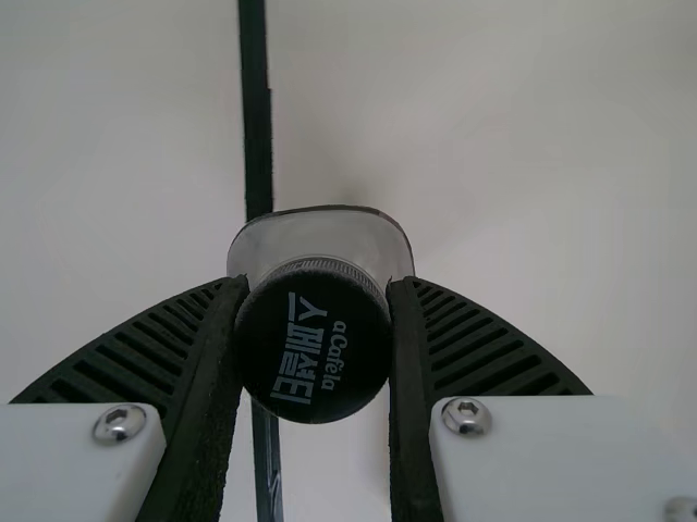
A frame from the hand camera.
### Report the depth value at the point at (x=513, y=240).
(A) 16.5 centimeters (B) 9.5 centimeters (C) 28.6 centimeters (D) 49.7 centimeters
C

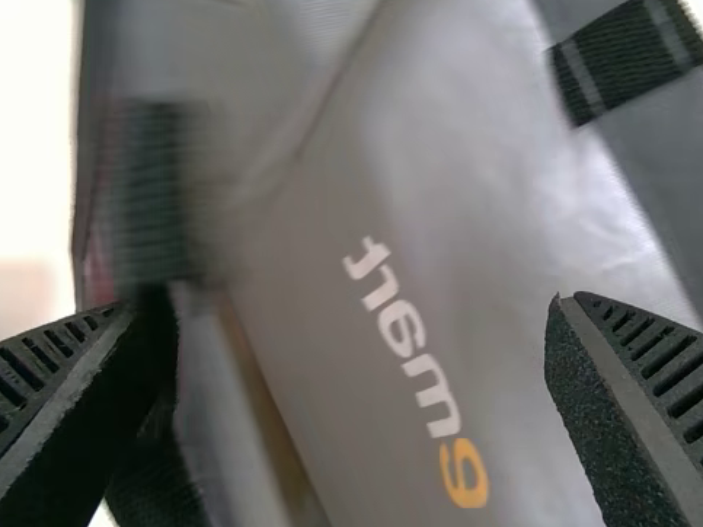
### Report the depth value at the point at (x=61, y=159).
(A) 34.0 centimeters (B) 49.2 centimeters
B

